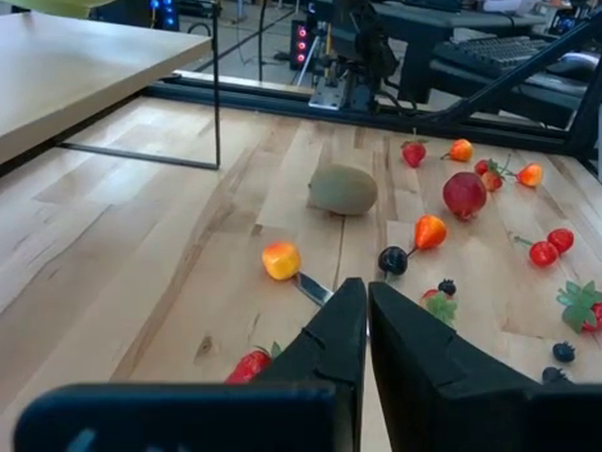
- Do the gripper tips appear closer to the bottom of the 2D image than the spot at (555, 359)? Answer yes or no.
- No.
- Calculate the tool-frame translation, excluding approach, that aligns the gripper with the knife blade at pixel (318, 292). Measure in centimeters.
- Aligning the claw with the knife blade at pixel (318, 292) in the gripper's frame takes 2.0 cm left and 11.0 cm down.
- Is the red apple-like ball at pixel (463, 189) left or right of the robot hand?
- Right, no doubt.
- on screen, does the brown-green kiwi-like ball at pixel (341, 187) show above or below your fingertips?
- The brown-green kiwi-like ball at pixel (341, 187) appears above the fingertips in the frame.
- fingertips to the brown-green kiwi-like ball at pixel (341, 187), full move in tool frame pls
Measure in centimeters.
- The gripper should go 0.1 cm right, 5.3 cm down and 31.3 cm forward.
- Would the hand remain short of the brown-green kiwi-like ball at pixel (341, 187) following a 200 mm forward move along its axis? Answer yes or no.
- Yes
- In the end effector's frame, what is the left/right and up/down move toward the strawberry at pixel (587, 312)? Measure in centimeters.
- To line the gripper up with the strawberry at pixel (587, 312) in its own frame, it should move 19.3 cm right and 12.1 cm down.
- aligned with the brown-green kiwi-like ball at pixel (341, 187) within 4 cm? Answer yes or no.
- No
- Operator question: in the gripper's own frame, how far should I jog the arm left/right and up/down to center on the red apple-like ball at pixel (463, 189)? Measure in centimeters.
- To center the red apple-like ball at pixel (463, 189) on the tool axis, the gripper moves 13.4 cm right and 6.3 cm down.
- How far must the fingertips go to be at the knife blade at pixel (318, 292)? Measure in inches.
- Approximately 9.0 in.
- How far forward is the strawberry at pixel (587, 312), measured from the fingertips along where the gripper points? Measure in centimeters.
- The strawberry at pixel (587, 312) is 18.7 cm ahead.
